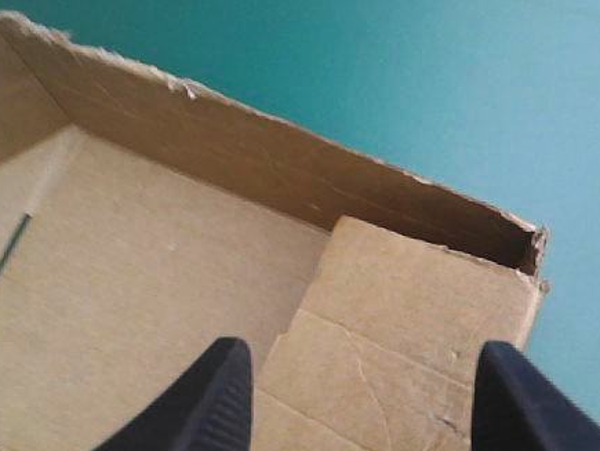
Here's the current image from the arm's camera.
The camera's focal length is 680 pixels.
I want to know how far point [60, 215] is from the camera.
0.41 m
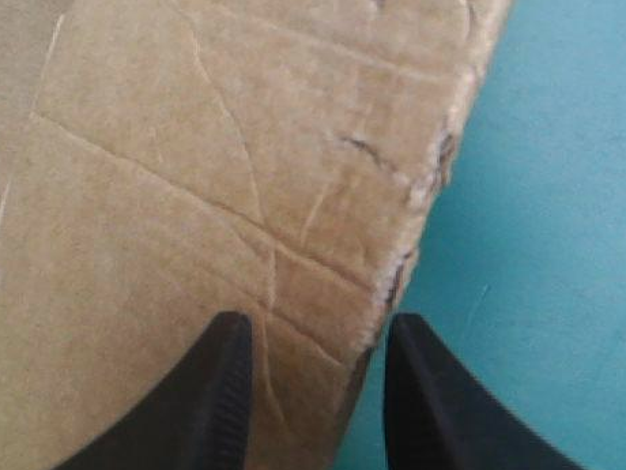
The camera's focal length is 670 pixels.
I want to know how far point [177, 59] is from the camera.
0.14 m
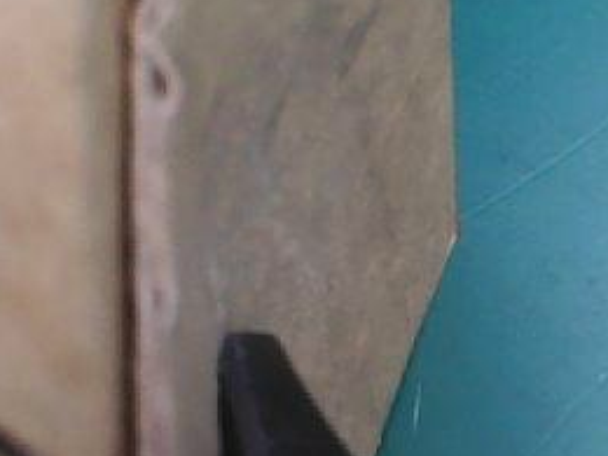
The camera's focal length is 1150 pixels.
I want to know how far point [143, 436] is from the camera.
0.09 m
